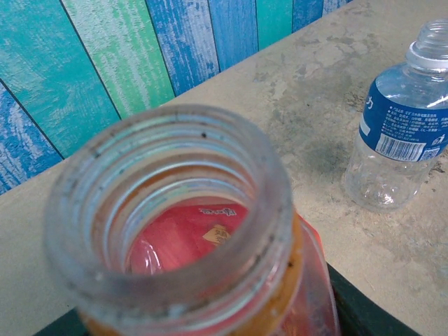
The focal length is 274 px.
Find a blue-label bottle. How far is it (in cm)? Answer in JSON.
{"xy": [399, 133], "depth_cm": 19.1}
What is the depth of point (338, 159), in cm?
30.8
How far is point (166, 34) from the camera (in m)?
0.38
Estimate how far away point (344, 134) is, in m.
0.33
